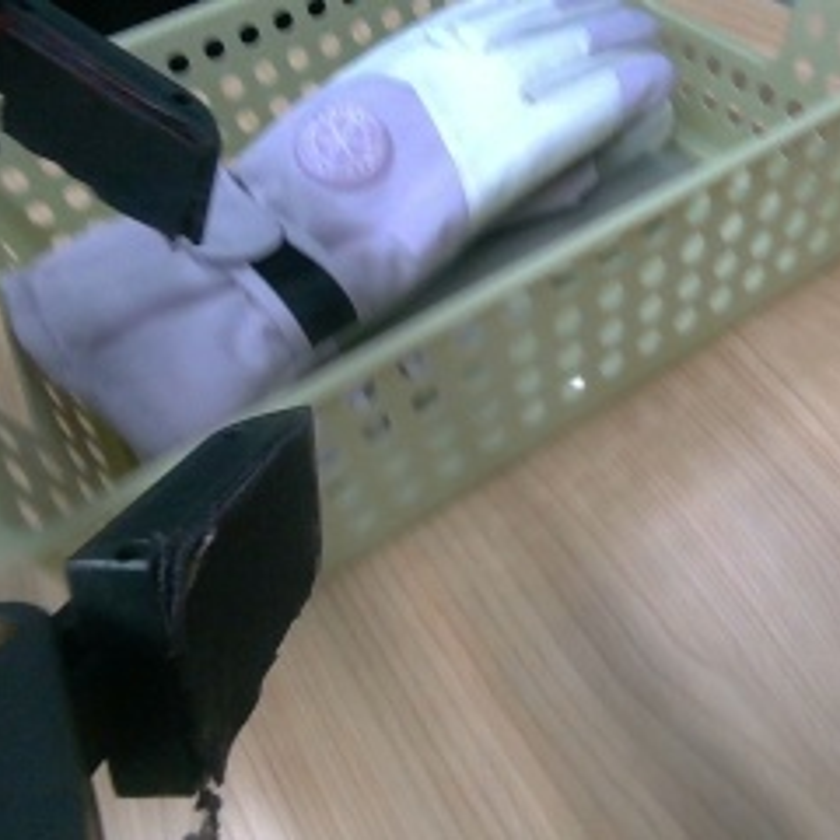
Q1. Someone named the side of the glove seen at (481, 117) that the round embossed badge is on and got it wrong. Which side did they name, left or right? Format: JSON
A1. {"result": "right"}

Q2. Suppose a caption reads 'the glove appears on the right side of the round embossed badge'. Is the caption in error? Format: JSON
A2. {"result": "no"}

